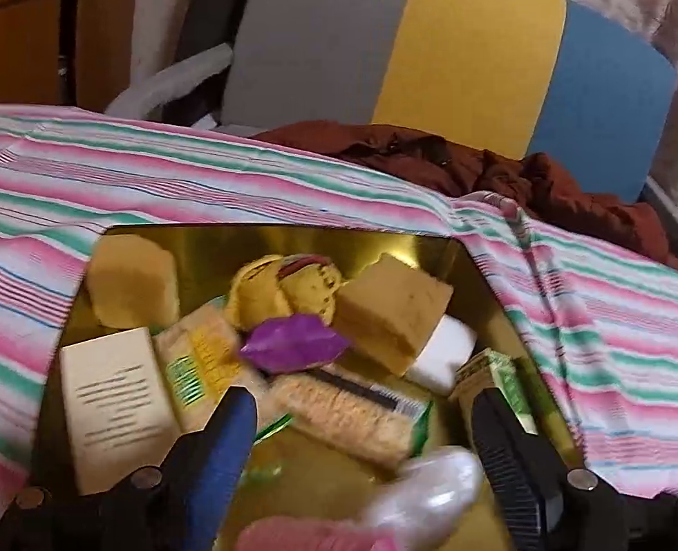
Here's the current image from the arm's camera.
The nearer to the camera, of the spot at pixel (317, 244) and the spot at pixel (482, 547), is the spot at pixel (482, 547).
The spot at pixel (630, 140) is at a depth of 0.869 m.
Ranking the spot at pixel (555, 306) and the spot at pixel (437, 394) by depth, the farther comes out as the spot at pixel (555, 306).
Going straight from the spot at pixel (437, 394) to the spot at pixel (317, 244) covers 0.138 m.
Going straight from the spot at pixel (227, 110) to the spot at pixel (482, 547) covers 1.039 m.
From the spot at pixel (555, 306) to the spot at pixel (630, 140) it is 0.826 m.
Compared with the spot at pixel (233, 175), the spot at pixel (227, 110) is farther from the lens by 0.550 m.
